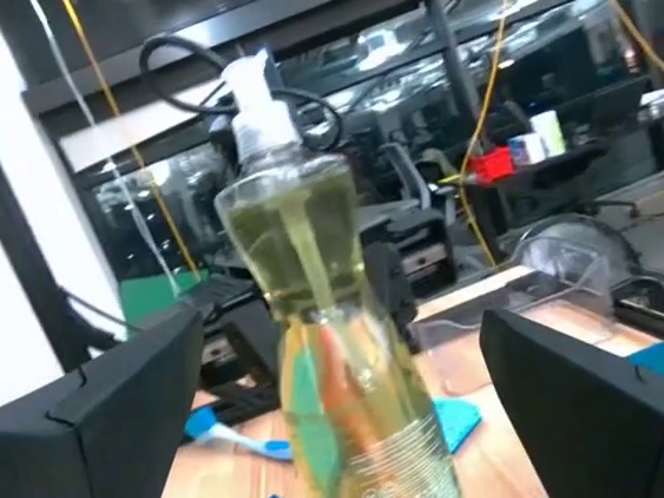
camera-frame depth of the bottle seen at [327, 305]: 19 cm.
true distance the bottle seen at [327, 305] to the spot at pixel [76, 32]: 370 cm.
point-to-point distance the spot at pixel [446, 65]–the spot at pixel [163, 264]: 282 cm.
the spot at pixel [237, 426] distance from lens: 68 cm.
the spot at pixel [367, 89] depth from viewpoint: 363 cm.
